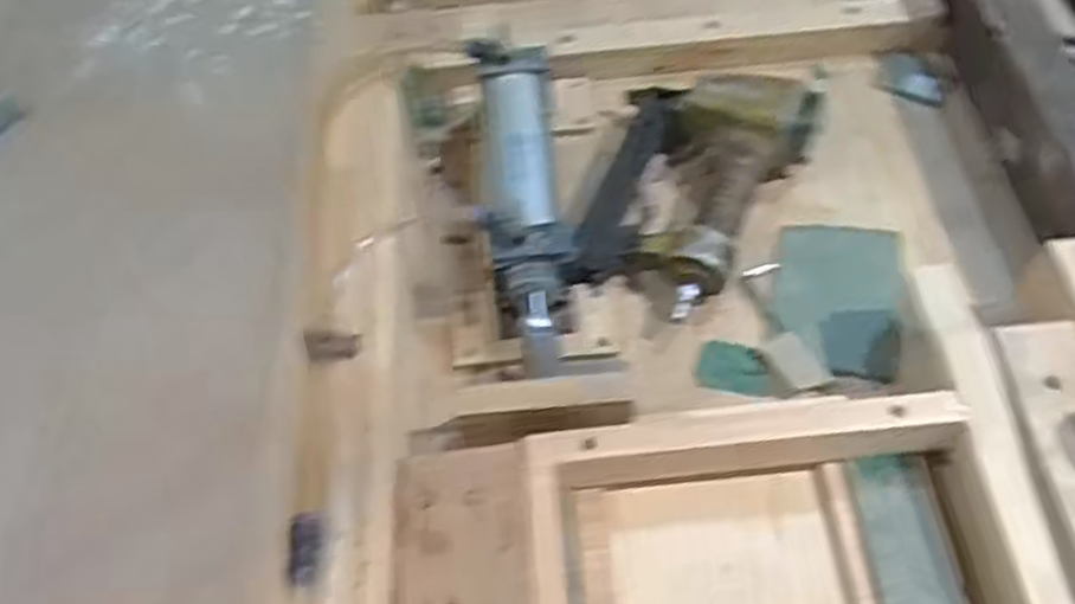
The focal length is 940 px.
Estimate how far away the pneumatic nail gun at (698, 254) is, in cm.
74.5
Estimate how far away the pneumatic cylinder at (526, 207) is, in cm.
69.5
